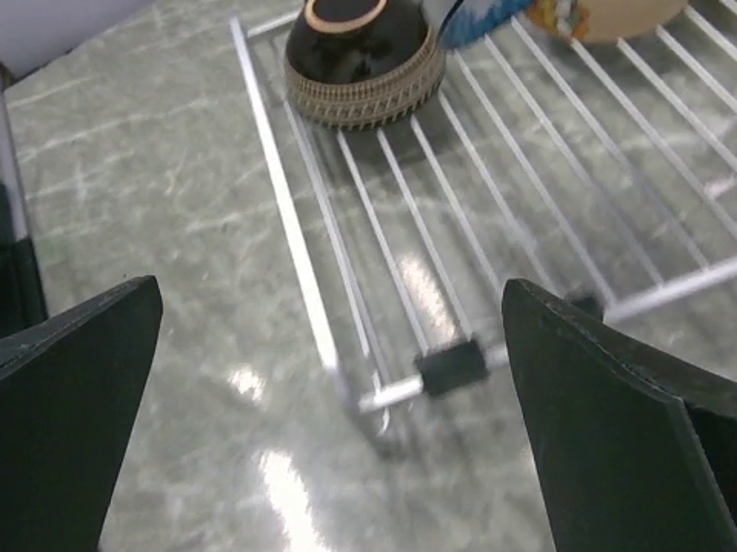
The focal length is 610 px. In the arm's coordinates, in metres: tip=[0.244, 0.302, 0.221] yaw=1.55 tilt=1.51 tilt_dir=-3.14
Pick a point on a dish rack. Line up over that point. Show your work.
Dish rack: pixel (639, 174)
Going straight down, the gripper lands at: (446, 483)
Offset right in the picture ≈ 0.136 m
Offset up in the picture ≈ 0.173 m
Picture right, in the arm's axes = (cos(yaw), sin(yaw)) = (cos(1.55), sin(1.55)) = (0.021, 1.000)
Picture up, in the arm's axes = (-sin(yaw), cos(yaw)) = (-1.000, 0.021)
Move = offset right × picture right + offset up × picture up = 0.136 × (0.021, 1.000) + 0.173 × (-1.000, 0.021) = (-0.170, 0.140) m
Goal = tip + move = (0.244, 0.302) + (-0.170, 0.140) = (0.074, 0.442) m
Distance to move = √((-0.170)² + 0.140²) = 0.220 m
Lined up already (within 0.02 m)? 0.220 ≥ 0.02, so no
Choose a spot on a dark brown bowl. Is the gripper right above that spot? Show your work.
Dark brown bowl: pixel (365, 60)
Going straight down, the gripper lands at: (446, 483)
Offset right in the picture ≈ -0.017 m
Offset up in the picture ≈ 0.222 m
Picture right, in the arm's axes = (cos(yaw), sin(yaw)) = (cos(1.55), sin(1.55)) = (0.021, 1.000)
Picture up, in the arm's axes = (-sin(yaw), cos(yaw)) = (-1.000, 0.021)
Move = offset right × picture right + offset up × picture up = -0.017 × (0.021, 1.000) + 0.222 × (-1.000, 0.021) = (-0.222, -0.012) m
Goal = tip + move = (0.244, 0.302) + (-0.222, -0.012) = (0.022, 0.290) m
Distance to move = √((-0.222)² + (-0.012)²) = 0.222 m
Lined up (within 0.02 m)? 0.222 ≥ 0.02, so no
